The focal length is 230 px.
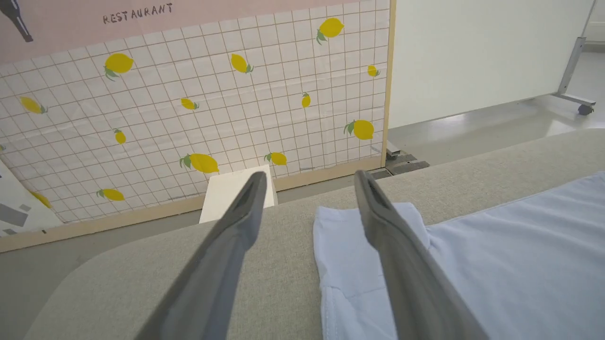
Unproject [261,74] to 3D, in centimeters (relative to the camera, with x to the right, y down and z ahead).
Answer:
(-11.8, -26.0, 69.4)

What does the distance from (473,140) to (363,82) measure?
721 mm

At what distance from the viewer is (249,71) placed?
68.3 cm

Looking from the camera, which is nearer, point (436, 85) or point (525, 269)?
point (525, 269)

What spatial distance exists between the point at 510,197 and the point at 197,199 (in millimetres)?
906

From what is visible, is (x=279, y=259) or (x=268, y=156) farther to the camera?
(x=268, y=156)

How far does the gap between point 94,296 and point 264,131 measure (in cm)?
59.8

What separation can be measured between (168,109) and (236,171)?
300 millimetres

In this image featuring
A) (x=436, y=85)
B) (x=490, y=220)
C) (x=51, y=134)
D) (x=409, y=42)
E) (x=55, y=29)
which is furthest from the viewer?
(x=436, y=85)

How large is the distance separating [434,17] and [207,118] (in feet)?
3.01

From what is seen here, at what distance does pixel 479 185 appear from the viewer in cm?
33.8

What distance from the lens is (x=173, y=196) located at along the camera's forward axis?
860 millimetres

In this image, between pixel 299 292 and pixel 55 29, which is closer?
pixel 299 292

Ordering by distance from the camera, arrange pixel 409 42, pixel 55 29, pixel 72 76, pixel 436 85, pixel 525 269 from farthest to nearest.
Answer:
pixel 436 85
pixel 409 42
pixel 72 76
pixel 55 29
pixel 525 269

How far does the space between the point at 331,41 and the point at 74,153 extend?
0.87 m

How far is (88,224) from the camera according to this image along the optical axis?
33.62 inches

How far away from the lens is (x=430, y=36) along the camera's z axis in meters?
0.90

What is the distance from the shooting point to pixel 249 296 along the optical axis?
247mm

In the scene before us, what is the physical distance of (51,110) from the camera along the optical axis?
62.1cm

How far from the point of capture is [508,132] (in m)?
1.11

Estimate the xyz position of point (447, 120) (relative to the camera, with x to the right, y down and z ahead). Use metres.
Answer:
(0.815, -0.225, 1.264)

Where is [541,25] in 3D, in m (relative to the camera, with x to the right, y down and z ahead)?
(1.083, -0.608, 0.963)

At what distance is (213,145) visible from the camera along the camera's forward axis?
2.571 ft
